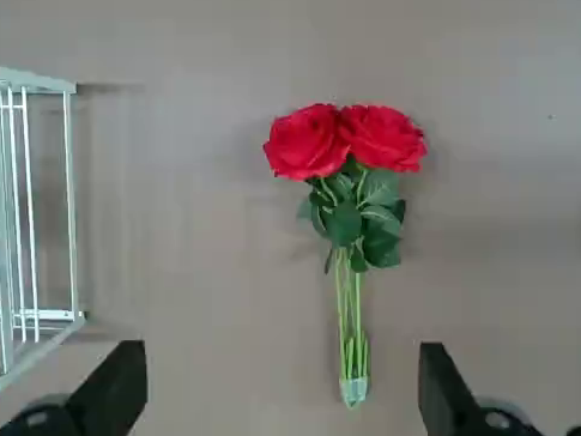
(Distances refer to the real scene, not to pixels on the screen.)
Query: How far is the spot at pixel (59, 235) located from the spot at pixel (398, 316)? No need to be exact.
Result: The 3D distance between the spot at pixel (59, 235) and the spot at pixel (398, 316) comes to 458 mm.
Query: What's the distance from my viewpoint to the spot at pixel (127, 327)? No need to be exact.
Result: Along the camera's viewing axis, the spot at pixel (127, 327) is 637 mm out.
Query: Give me the range from the camera to the spot at pixel (398, 316). No need to be exact.
Result: The distance between the lens and the spot at pixel (398, 316) is 608 mm.
